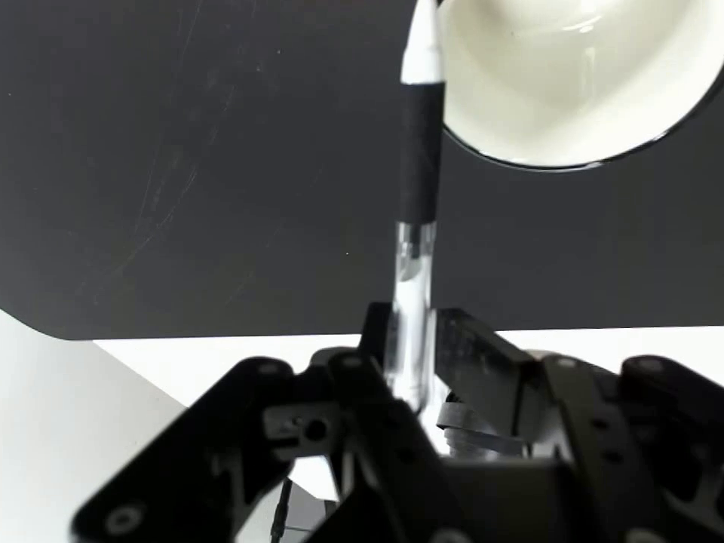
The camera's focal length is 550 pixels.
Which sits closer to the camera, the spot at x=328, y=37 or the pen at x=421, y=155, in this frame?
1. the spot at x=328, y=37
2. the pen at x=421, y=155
2

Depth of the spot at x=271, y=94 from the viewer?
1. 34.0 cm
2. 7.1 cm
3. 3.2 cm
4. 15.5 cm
1

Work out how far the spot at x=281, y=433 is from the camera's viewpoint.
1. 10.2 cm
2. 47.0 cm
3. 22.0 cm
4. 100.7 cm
1

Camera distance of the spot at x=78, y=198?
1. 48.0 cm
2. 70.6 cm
1

